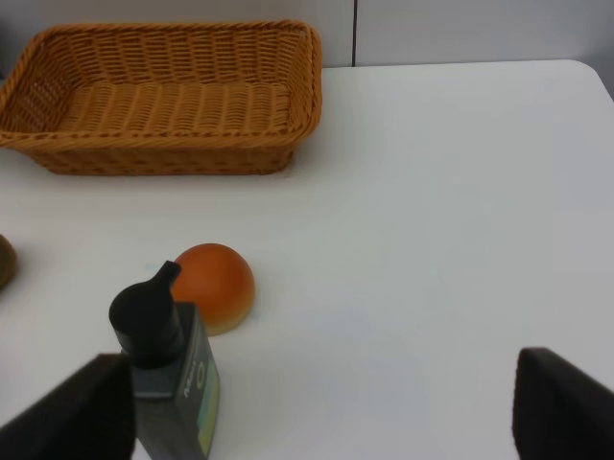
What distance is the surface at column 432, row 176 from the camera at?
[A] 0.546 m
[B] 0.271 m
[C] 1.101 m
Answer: [A]
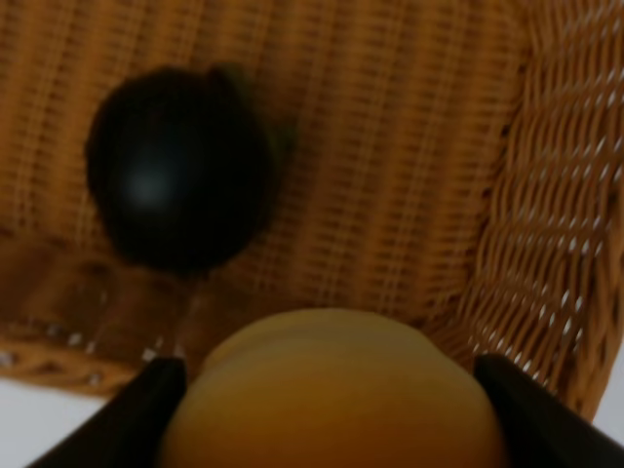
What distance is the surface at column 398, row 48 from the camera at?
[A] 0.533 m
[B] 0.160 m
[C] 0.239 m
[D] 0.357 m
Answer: [C]
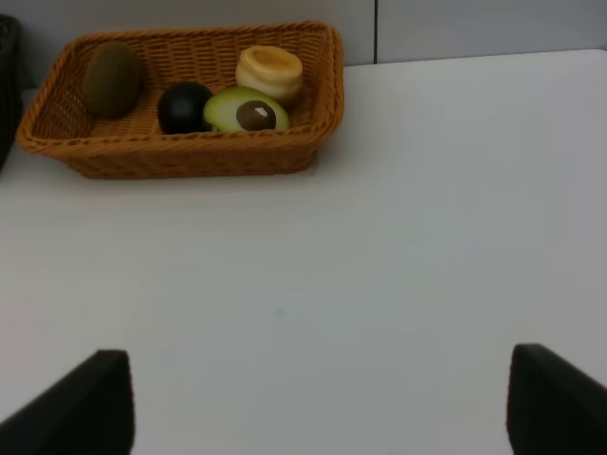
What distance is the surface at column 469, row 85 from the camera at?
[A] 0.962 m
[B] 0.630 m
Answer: [B]
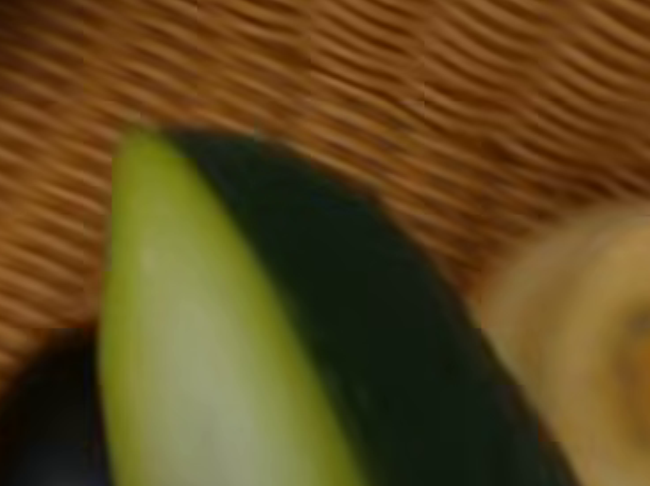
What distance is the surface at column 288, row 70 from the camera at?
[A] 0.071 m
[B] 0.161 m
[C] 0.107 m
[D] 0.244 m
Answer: [D]
